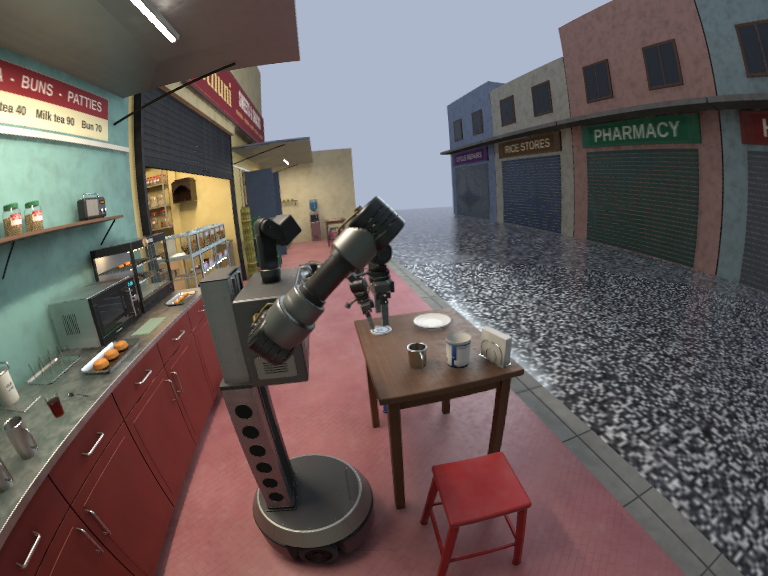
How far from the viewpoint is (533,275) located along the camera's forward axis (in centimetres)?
519.8

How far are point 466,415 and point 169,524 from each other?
76.26 inches

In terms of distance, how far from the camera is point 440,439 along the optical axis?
1884mm

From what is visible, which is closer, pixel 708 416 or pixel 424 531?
pixel 424 531

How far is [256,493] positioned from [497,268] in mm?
5398

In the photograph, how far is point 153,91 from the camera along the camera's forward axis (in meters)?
2.351

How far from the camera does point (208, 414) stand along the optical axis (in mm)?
2047

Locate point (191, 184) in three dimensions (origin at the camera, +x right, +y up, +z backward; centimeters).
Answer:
(-355.7, 191.2, -528.2)

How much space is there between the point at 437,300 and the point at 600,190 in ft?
21.381

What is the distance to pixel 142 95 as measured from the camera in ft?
6.988

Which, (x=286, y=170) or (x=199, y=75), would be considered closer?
(x=199, y=75)

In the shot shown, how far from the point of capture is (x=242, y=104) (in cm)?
571.6

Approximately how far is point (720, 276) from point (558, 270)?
3.730 m

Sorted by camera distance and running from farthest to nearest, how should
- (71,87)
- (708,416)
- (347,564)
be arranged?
(708,416)
(71,87)
(347,564)

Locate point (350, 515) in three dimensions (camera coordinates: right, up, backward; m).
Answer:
(-0.136, -0.924, -1.139)

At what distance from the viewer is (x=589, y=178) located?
769.9cm

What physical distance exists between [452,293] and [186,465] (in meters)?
3.853

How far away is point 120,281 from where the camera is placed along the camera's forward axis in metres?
1.593

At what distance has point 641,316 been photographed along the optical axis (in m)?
3.195

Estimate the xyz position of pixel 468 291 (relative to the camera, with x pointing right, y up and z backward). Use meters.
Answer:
(1.196, -0.050, -4.637)

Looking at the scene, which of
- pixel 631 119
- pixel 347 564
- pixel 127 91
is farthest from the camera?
pixel 631 119

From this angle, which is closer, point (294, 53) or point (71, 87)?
point (71, 87)

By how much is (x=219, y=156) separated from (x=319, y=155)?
19.498 ft
